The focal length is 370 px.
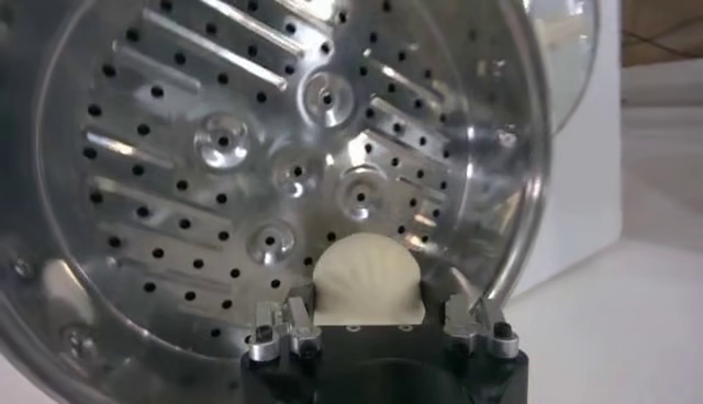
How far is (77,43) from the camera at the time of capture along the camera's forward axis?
18.0 cm

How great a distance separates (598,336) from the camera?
0.467m

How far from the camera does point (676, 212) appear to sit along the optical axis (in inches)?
27.16

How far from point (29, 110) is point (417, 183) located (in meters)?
0.228

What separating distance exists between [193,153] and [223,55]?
59 millimetres

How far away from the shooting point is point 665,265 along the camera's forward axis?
1.863 ft

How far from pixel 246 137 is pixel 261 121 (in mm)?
14

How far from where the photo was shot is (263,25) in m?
0.216

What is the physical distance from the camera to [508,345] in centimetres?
14.8

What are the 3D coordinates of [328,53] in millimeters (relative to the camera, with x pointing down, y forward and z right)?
(-98, 233, -17)

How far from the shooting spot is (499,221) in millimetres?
263

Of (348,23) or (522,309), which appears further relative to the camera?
(522,309)

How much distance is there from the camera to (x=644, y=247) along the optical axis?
61.3 cm

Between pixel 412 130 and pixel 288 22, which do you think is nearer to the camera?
pixel 288 22

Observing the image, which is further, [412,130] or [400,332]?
[412,130]

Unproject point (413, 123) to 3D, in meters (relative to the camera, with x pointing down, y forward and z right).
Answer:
(-0.060, 0.263, 0.042)

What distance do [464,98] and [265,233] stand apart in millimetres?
170
